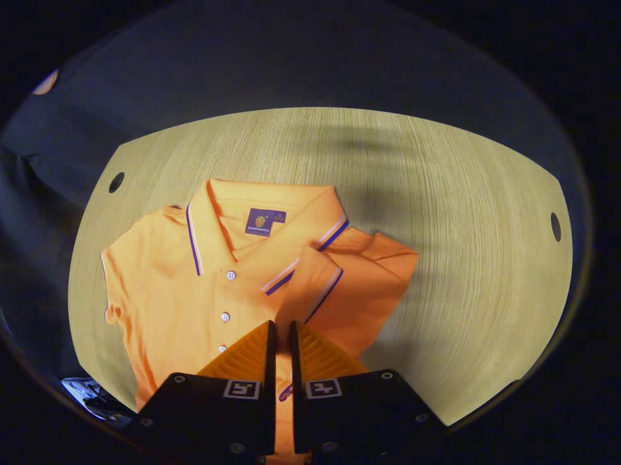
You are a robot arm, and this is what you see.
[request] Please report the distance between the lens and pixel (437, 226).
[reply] 18.5 centimetres, roughly.
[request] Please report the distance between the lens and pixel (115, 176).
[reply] 27.6 centimetres, roughly.
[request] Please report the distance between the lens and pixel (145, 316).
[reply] 18.1 centimetres, roughly.
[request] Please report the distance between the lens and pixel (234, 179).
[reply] 23.4 centimetres, roughly.
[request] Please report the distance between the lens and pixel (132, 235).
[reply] 21.7 centimetres, roughly.
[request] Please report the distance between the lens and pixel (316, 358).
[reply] 9.3 centimetres, roughly.
